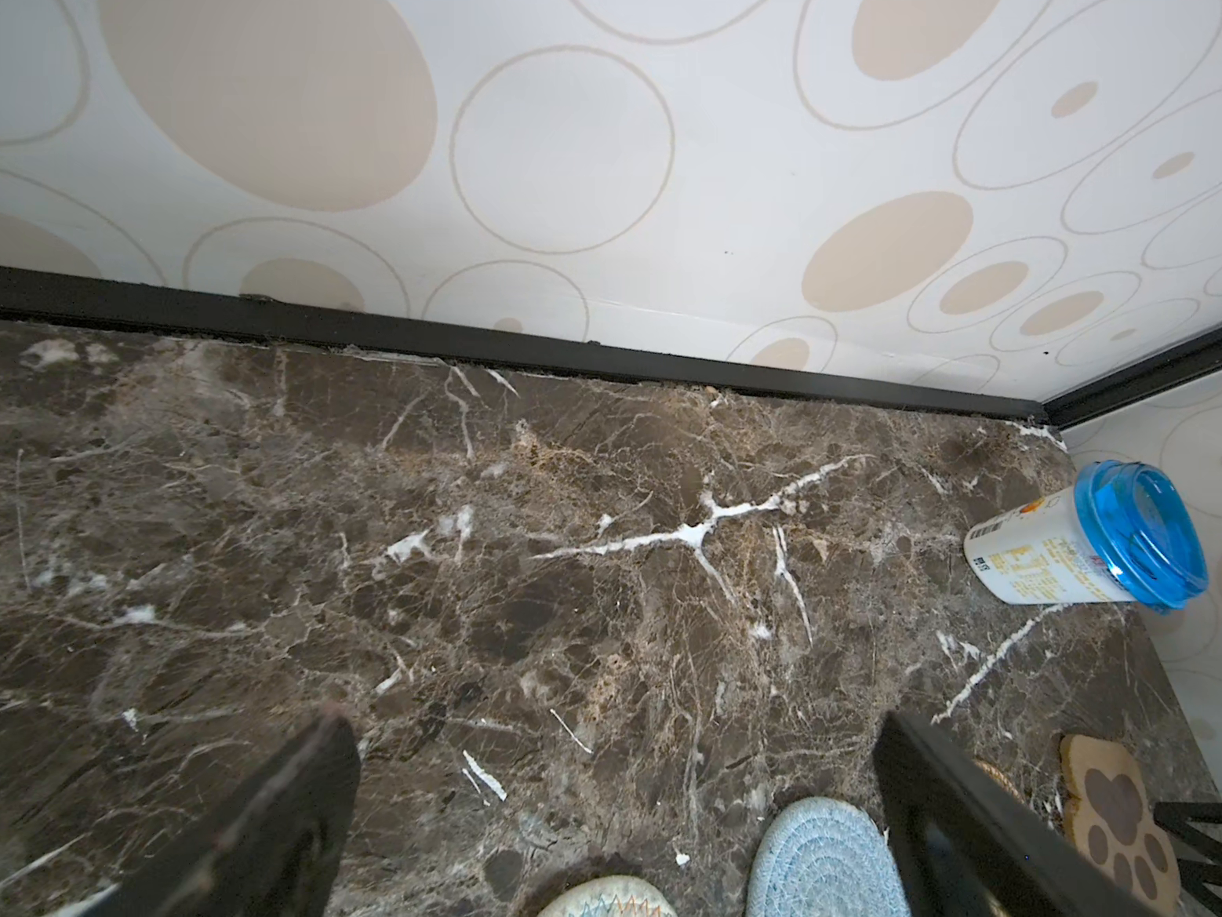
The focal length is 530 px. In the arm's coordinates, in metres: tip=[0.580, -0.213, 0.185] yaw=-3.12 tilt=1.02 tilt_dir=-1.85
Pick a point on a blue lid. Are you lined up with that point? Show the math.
Blue lid: pixel (1129, 507)
Where the gripper would land if it went straight down: (455, 742)
Offset right in the image ≈ 0.383 m
Offset up in the image ≈ 0.123 m
Image right, in the arm's axes = (cos(yaw), sin(yaw)) = (cos(-3.12), sin(-3.12)) = (-1.000, -0.022)
Image up, in the arm's axes = (-sin(yaw), cos(yaw)) = (0.022, -1.000)
Move = offset right × image right + offset up × image up = 0.383 × (-1.000, -0.022) + 0.123 × (0.022, -1.000) = (-0.380, -0.131) m
Target = tip + move = (0.580, -0.213) + (-0.380, -0.131) = (0.200, -0.344) m
Length of the move = √((-0.380)² + (-0.131)²) = 0.402 m
Lined up (within 0.02 m)? 0.402 ≥ 0.02, so no
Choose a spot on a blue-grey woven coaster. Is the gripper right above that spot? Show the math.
Blue-grey woven coaster: pixel (826, 869)
Where the gripper would land if it went straight down: (455, 742)
Offset right in the image ≈ 0.195 m
Offset up in the image ≈ -0.055 m
Image right, in the arm's axes = (cos(yaw), sin(yaw)) = (cos(-3.12), sin(-3.12)) = (-1.000, -0.022)
Image up, in the arm's axes = (-sin(yaw), cos(yaw)) = (0.022, -1.000)
Move = offset right × image right + offset up × image up = 0.195 × (-1.000, -0.022) + (-0.055) × (0.022, -1.000) = (-0.196, 0.051) m
Target = tip + move = (0.580, -0.213) + (-0.196, 0.051) = (0.384, -0.162) m
Length of the move = √((-0.196)² + 0.051²) = 0.203 m
Lined up (within 0.02 m)? 0.203 ≥ 0.02, so no
